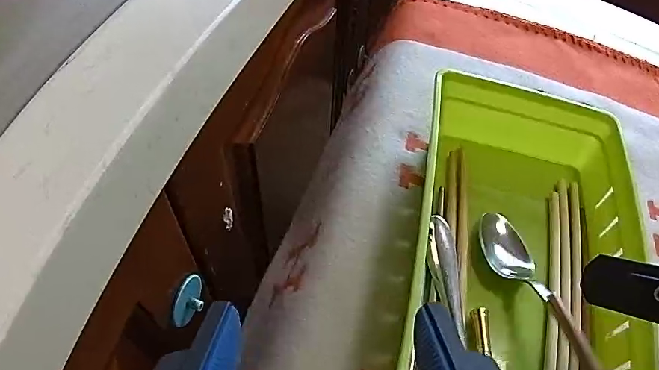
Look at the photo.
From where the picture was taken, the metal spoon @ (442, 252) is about 21.9 centimetres away.
